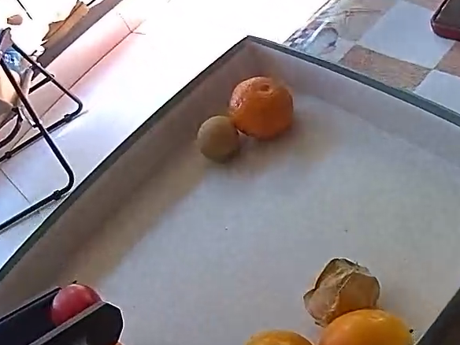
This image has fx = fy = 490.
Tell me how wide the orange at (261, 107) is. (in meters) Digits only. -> 0.04
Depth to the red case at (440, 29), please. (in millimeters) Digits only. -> 302
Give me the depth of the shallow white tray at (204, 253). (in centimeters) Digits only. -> 26
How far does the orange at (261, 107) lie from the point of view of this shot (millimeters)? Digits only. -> 266
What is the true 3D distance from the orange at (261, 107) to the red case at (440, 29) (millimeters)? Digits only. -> 145
